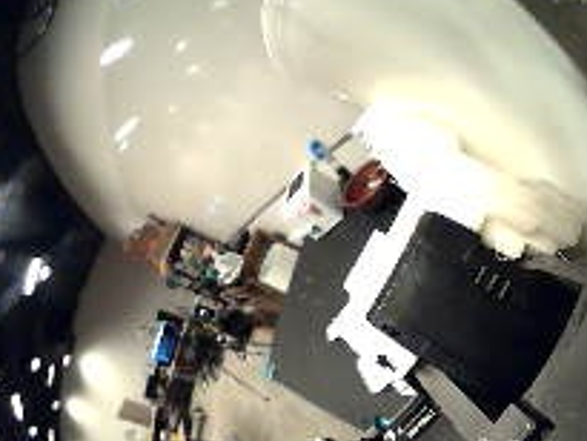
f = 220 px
1. How far is the spot at pixel (296, 87) from where the picture was taken? Round it.
76 cm
2. Depth-wise, the spot at pixel (324, 113) or the spot at pixel (333, 367): which comes first?
the spot at pixel (333, 367)
3. Looking at this photo, what's the depth of the spot at pixel (365, 399)? Round it.
33 cm
